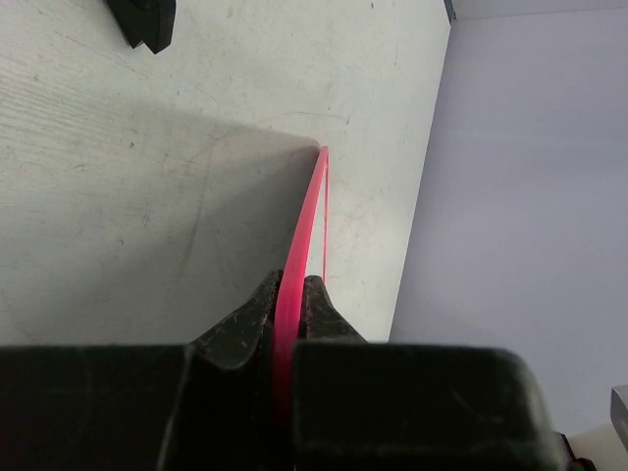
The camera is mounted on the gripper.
Q1. Estimate how far from the lens point (125,67) is.
A1. Depth: 20.3 centimetres.

Q2. Pick the farther one: point (143,70) or point (473,131).
A2. Point (473,131), by depth.

Q3. Distance to point (518,160) exceeds distance to point (200,290) by how much?
A3. 46.6 centimetres.

Q4. What's the depth of point (363,217) in this frame?
A4. I'd say 55.0 centimetres.

